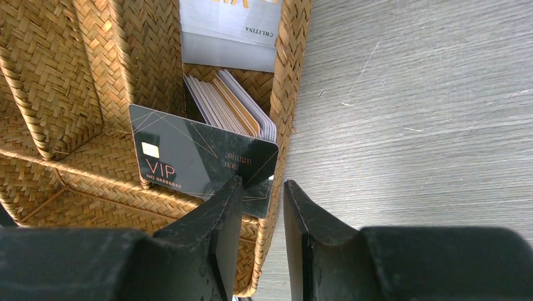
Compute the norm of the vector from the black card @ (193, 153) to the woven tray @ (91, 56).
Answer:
Roughly 13.9 cm in a straight line.
